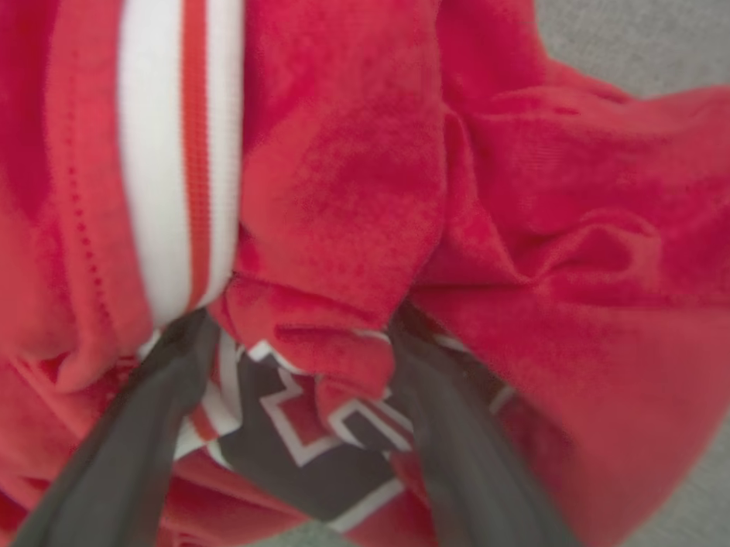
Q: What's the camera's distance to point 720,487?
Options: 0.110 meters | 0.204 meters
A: 0.110 meters
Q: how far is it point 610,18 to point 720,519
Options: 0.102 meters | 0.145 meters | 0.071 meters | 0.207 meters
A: 0.145 meters
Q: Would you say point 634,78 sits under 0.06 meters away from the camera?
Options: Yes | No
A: No
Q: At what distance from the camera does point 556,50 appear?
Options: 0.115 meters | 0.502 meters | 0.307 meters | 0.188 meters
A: 0.115 meters
